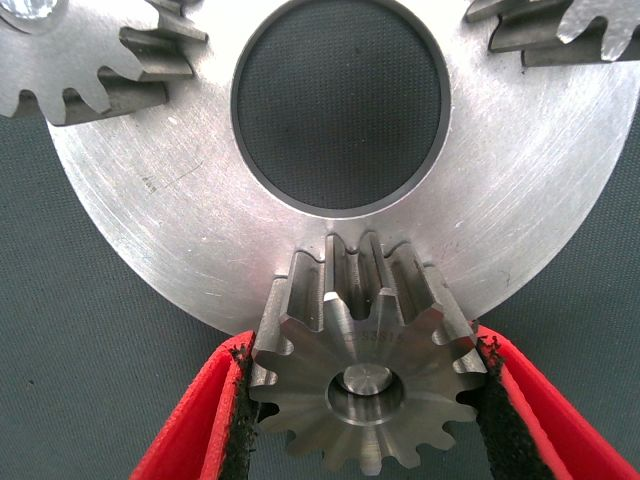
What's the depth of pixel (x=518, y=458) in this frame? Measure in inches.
2.7 inches
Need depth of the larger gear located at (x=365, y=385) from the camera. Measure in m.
0.085 metres
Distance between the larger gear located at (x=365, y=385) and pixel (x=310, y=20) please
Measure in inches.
3.2 inches
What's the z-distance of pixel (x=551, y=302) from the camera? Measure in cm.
11.5 centimetres
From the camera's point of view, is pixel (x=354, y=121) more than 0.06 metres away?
yep
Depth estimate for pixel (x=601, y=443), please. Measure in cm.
6.0 centimetres
